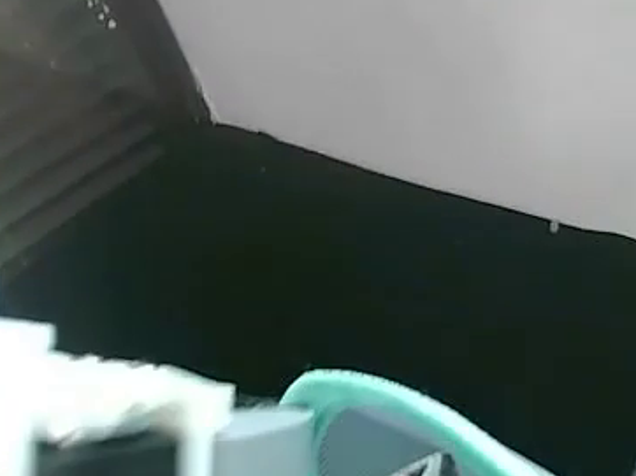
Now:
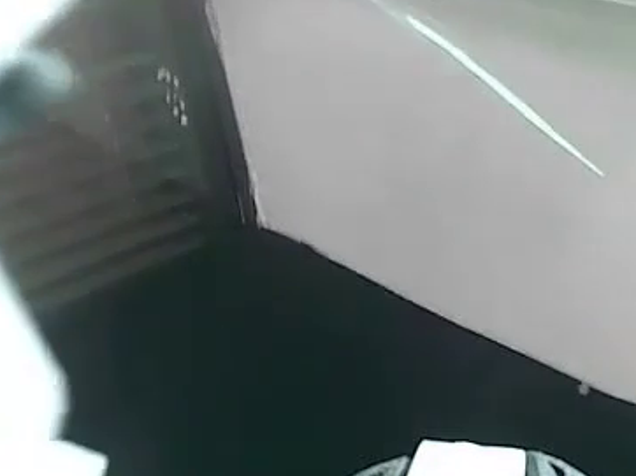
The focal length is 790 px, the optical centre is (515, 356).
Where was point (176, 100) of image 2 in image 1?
[99, 5]
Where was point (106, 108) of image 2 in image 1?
[33, 27]
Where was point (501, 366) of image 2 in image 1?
[471, 220]
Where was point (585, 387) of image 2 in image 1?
[556, 224]
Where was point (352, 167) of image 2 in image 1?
[287, 43]
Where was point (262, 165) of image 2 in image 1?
[201, 58]
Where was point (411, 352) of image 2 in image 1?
[383, 221]
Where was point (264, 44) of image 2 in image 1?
out of view
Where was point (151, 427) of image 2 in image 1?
[151, 334]
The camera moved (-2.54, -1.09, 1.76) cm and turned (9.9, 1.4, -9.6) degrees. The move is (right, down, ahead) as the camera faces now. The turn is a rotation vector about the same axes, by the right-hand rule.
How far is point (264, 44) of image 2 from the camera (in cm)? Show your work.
Same point in image 1: out of view, so can't triangulate
Estimated depth: about 55.5 cm
